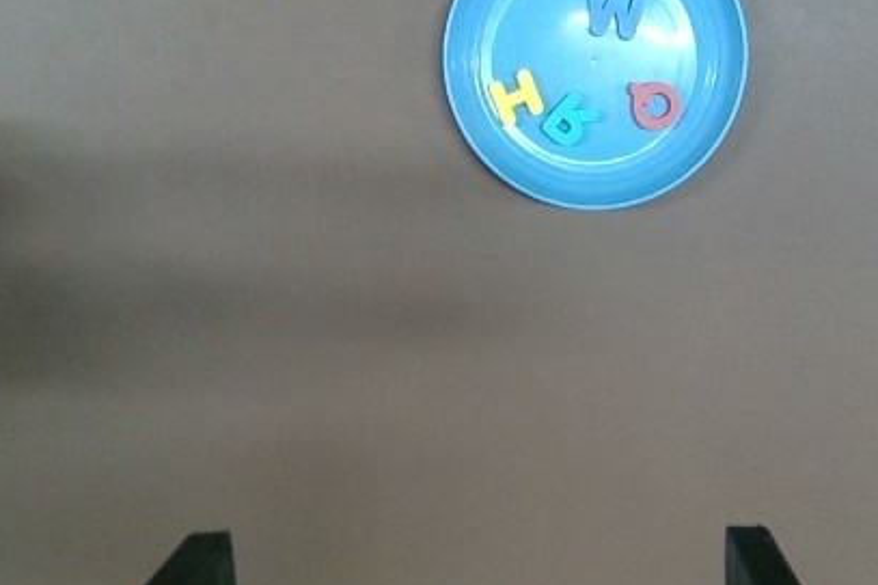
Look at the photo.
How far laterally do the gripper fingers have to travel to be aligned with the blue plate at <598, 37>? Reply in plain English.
Estimate: 5.5 cm right.

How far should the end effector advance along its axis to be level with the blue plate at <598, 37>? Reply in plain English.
Around 41.4 cm forward.

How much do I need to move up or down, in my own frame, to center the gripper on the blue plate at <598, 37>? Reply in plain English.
Target offset 14.6 cm up.

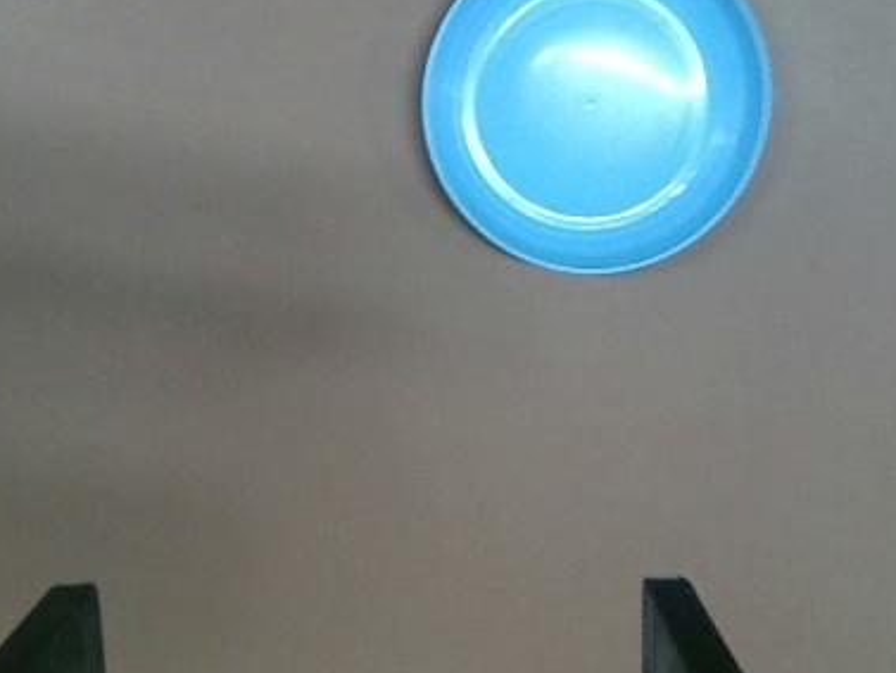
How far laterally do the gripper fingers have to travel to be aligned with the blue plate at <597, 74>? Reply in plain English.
Estimate: 11.0 cm right.

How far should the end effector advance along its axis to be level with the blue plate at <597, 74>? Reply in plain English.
Around 39.4 cm forward.

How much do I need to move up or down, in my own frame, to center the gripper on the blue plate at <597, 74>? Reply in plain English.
Target offset 12.3 cm up.

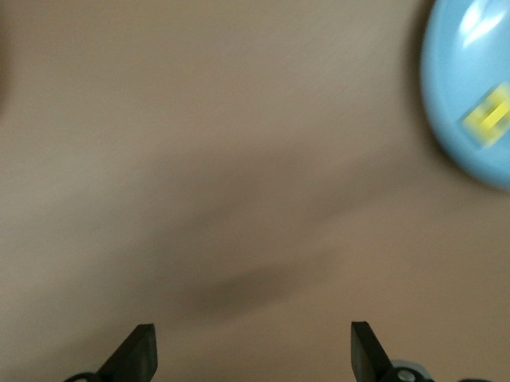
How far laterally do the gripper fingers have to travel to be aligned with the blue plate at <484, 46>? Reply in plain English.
Estimate: 16.5 cm right.

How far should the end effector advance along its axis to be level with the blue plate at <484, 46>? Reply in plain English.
Around 9.6 cm forward.

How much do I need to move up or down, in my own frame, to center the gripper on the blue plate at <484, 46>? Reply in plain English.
Target offset 16.8 cm up.

